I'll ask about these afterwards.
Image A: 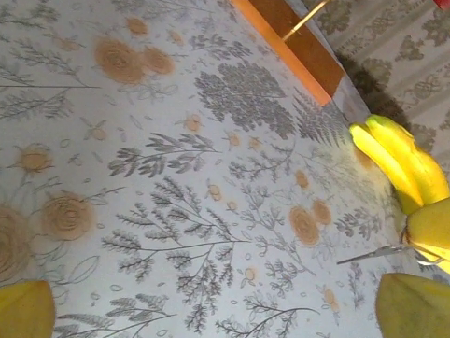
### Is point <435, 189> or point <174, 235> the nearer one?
Point <174, 235>.

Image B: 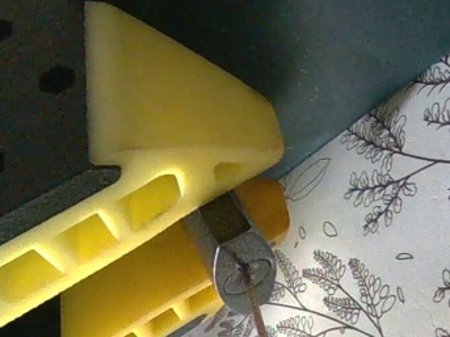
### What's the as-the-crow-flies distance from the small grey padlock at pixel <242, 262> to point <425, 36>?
5.9 centimetres.

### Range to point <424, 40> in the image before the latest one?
62.2 centimetres.

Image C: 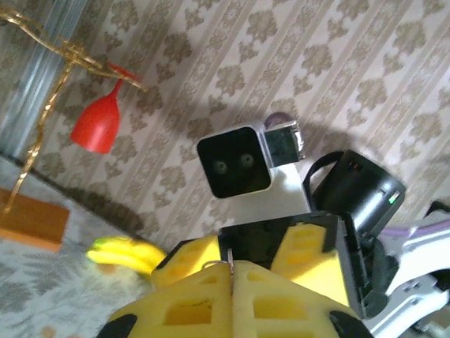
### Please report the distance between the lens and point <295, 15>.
66.1 centimetres.

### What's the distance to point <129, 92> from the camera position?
72.7 centimetres.

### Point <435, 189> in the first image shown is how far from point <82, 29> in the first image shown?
45.6 centimetres.

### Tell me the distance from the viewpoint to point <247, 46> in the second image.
10.6 centimetres.

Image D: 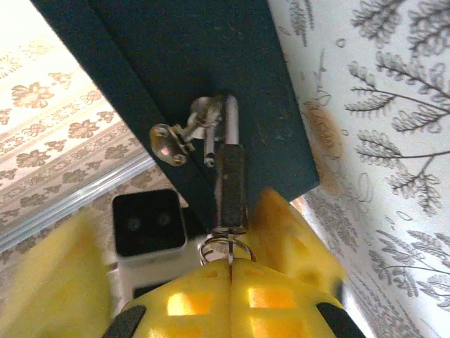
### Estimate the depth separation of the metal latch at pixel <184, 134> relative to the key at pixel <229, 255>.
2.5 centimetres.

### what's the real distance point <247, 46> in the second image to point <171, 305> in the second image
5.9 centimetres.

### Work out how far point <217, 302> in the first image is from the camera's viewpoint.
24.3 centimetres.

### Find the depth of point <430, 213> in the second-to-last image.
43.3 centimetres.

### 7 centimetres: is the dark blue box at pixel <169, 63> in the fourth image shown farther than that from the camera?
Yes.

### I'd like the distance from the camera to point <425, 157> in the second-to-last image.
68.8 centimetres.

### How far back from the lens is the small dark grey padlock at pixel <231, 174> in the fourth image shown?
9.1 centimetres.

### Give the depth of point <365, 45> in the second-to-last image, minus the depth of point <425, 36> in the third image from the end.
55.4 centimetres.

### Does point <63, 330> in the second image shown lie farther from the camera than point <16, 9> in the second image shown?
Yes.

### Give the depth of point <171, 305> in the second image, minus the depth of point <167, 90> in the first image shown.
-19.6 centimetres.

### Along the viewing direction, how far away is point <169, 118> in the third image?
72.7 centimetres.

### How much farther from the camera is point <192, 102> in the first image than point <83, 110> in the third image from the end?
24.5 centimetres.

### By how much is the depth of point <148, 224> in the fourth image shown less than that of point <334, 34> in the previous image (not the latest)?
49.2 centimetres.

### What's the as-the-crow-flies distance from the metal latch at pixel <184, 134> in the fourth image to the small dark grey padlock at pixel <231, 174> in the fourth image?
3.3 centimetres.

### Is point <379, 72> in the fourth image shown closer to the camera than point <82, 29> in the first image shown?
Yes.

